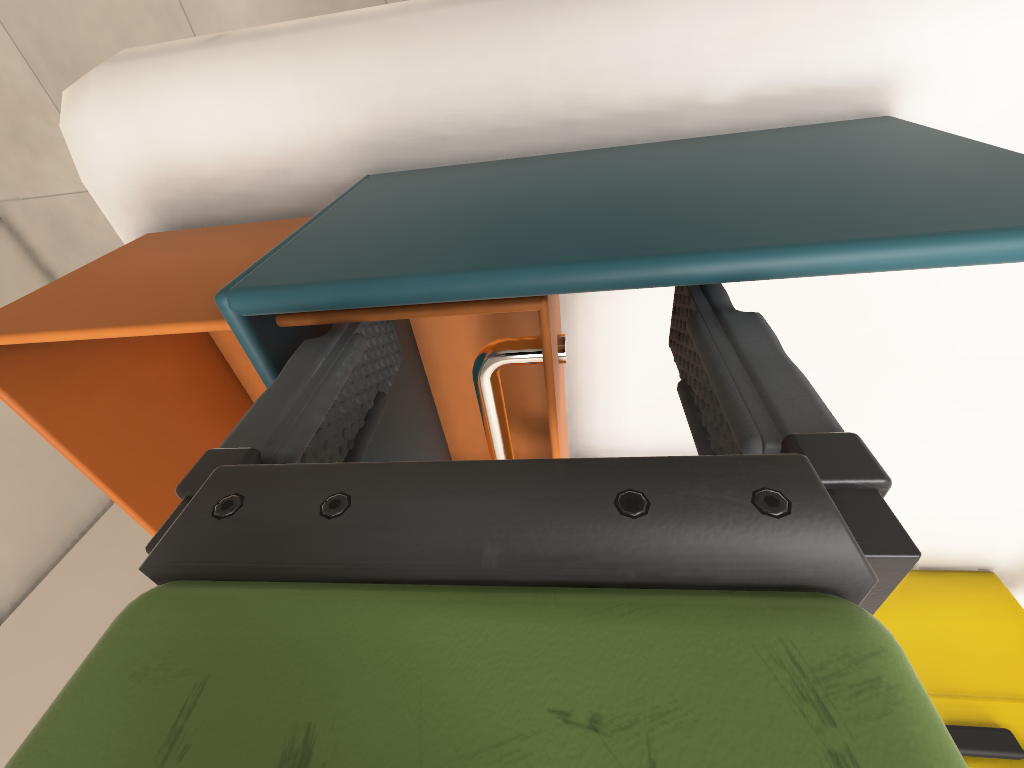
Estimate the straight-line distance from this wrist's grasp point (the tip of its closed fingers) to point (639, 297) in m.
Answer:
0.106

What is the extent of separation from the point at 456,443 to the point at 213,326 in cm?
18.2

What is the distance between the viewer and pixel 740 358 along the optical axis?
0.098 metres

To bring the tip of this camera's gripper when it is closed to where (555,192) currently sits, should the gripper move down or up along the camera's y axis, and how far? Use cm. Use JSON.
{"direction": "up", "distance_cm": 4.1}

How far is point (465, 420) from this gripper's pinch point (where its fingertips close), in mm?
146

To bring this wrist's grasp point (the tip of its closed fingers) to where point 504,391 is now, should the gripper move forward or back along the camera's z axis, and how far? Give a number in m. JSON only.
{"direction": "forward", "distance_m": 0.115}

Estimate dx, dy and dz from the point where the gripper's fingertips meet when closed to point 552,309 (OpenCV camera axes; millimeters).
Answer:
(8, -1, -6)

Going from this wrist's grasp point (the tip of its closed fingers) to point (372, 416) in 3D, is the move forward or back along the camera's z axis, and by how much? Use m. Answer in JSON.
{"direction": "back", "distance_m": 0.018}

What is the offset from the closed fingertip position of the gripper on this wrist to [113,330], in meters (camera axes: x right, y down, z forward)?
(-0.131, 0.006, -0.011)

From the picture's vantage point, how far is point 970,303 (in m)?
0.221

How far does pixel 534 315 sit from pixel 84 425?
207 mm

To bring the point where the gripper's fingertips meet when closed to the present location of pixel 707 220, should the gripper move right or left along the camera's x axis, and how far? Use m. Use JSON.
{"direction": "right", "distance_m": 0.044}

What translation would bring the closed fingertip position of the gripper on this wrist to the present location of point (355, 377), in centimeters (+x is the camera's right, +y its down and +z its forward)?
(-5.0, 2.1, -2.4)

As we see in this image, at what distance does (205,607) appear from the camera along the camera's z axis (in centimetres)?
5.5

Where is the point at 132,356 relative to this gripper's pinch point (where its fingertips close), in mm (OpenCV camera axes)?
(-187, 10, 61)

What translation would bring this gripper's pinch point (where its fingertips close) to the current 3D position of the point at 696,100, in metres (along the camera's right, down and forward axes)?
(0.069, -0.091, 0.027)

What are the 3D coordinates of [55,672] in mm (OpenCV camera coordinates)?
(-1013, 640, 984)

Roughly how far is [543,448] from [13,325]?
0.247 meters

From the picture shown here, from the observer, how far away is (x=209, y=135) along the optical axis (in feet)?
0.674

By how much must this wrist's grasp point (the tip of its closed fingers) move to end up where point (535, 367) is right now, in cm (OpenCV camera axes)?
(0.8, 1.4, 10.2)
